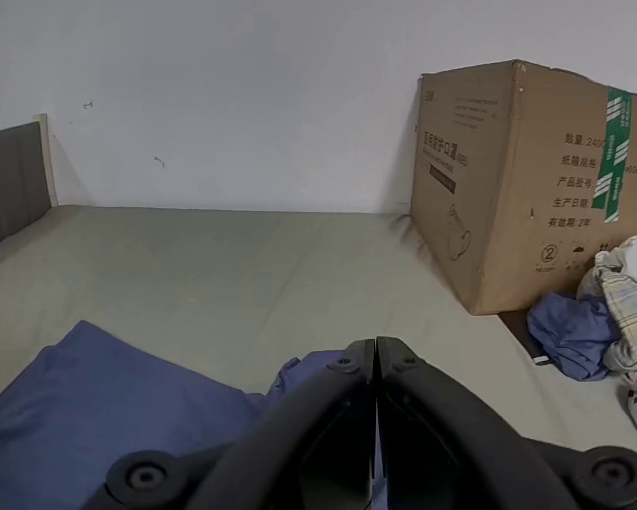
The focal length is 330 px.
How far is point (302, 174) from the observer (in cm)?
111.1

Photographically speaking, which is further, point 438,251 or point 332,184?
point 332,184

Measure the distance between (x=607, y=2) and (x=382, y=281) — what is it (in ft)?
4.86

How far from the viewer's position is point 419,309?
2.093 ft

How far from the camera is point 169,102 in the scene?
1.00 meters

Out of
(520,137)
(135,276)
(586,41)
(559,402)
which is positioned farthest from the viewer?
(586,41)

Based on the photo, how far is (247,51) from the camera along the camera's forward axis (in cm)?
92.4

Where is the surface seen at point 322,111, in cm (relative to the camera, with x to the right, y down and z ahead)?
(0.2, -46.6, 100.9)

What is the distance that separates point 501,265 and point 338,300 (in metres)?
0.33

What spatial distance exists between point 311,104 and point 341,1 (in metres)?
0.36

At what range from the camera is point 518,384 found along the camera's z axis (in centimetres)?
43.6

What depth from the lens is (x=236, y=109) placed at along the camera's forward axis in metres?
1.01

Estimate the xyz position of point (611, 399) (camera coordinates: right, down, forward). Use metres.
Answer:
(0.446, 0.264, 0.355)

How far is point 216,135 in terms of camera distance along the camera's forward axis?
3.464ft

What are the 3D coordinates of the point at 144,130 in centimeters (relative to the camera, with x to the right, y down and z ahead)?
(-65.2, -41.6, 105.2)

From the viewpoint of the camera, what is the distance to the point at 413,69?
0.93 meters

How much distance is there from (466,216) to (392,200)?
1.706 ft

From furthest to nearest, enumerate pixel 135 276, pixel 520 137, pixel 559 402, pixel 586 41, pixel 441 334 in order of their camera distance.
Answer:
pixel 586 41 > pixel 135 276 > pixel 441 334 > pixel 520 137 > pixel 559 402

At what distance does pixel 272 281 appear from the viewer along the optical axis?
73.5 cm

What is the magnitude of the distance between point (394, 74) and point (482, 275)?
2.407 ft

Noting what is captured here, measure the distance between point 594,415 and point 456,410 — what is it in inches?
20.09

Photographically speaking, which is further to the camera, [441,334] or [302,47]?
[302,47]

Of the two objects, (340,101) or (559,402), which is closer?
(559,402)
